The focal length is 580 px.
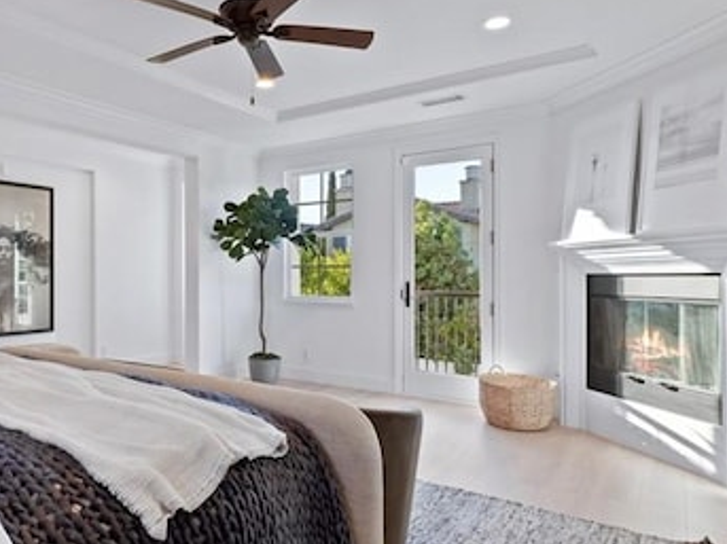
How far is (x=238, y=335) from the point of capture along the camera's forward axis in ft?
18.5

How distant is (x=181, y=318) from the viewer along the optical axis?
595cm

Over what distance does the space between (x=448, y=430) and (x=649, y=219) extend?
1.82m

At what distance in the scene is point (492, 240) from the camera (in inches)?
192

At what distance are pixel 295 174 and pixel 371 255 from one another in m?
1.21

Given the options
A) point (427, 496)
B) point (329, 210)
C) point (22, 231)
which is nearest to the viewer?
point (427, 496)

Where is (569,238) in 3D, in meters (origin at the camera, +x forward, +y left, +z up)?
(4.26, -1.36, 0.24)

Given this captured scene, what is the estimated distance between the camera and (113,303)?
5.54 m

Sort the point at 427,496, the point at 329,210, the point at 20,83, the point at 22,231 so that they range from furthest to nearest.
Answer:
the point at 329,210 → the point at 22,231 → the point at 20,83 → the point at 427,496

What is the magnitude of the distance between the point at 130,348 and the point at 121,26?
368 centimetres

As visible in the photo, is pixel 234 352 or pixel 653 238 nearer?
pixel 653 238

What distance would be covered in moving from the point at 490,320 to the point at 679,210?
170 cm

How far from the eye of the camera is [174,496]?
101 cm

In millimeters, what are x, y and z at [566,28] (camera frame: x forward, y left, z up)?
(3369, -1065, 1330)

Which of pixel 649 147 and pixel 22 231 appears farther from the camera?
pixel 22 231

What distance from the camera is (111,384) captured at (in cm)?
155

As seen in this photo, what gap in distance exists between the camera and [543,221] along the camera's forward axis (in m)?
4.63

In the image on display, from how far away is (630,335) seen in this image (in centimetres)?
400

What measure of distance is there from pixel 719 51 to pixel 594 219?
43.8 inches

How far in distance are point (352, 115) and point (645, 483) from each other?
3.15 m

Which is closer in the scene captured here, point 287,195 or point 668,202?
point 668,202

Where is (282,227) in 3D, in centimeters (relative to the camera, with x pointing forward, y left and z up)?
(520, 77, 41)

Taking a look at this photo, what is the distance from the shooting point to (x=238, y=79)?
3919 mm
